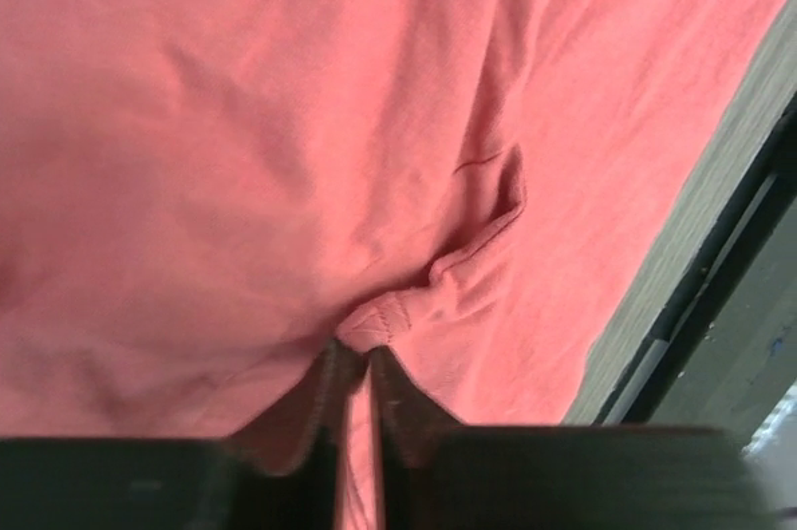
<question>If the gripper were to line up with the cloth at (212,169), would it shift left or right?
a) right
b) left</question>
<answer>b</answer>
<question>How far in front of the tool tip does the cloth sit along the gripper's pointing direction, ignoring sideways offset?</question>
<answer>1.6 centimeters.</answer>
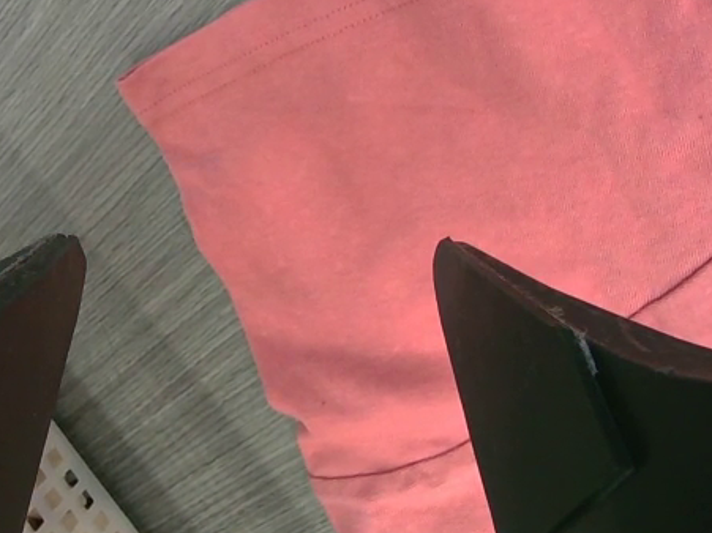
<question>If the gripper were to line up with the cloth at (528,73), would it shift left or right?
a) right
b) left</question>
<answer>a</answer>
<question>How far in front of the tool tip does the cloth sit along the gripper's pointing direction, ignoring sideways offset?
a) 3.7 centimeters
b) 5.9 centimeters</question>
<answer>b</answer>
